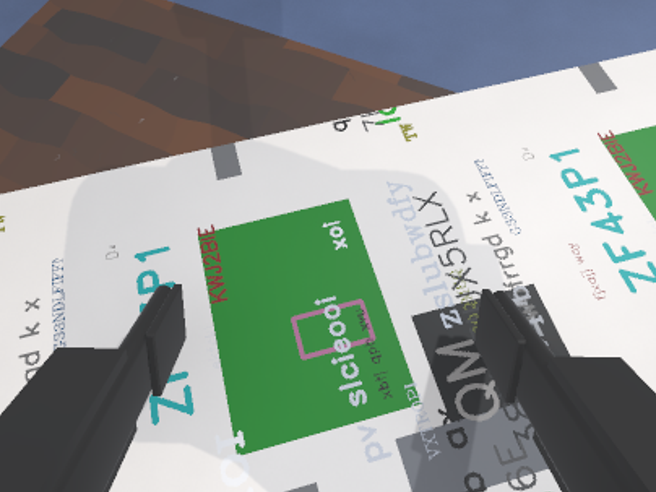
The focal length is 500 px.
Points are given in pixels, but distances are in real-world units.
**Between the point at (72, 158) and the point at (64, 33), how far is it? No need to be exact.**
70 mm

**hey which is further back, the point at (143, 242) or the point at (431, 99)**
the point at (431, 99)

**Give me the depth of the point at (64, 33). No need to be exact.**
210 mm

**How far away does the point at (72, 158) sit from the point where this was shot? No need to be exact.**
182 mm

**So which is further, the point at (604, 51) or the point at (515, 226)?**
the point at (604, 51)

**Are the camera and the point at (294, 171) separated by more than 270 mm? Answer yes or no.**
no

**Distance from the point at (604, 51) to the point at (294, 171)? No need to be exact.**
142 mm

